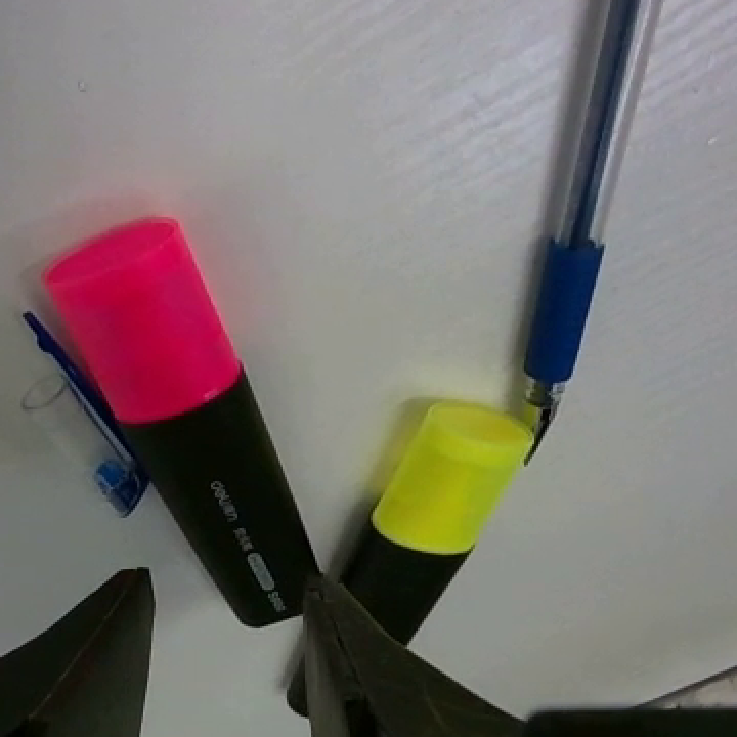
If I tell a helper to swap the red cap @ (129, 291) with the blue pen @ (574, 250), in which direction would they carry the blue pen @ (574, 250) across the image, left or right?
left
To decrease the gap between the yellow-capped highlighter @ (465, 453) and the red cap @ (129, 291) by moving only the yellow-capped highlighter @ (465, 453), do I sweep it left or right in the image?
left
